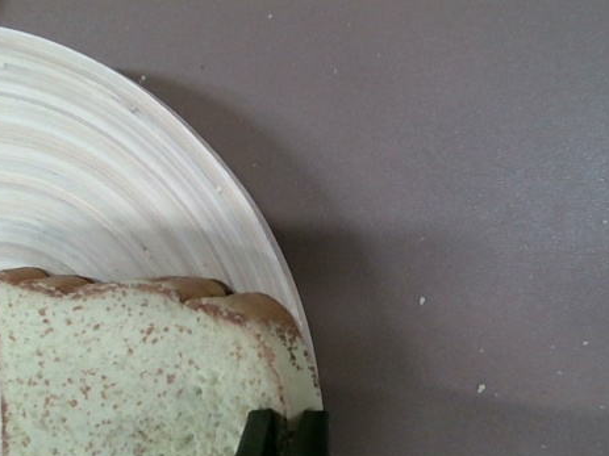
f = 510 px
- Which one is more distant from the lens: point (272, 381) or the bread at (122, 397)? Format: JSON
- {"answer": "bread at (122, 397)"}
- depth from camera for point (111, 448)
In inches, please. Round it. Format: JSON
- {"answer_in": 7}
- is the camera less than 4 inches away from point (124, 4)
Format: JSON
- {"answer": false}
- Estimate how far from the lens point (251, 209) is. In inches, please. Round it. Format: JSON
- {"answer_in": 7}
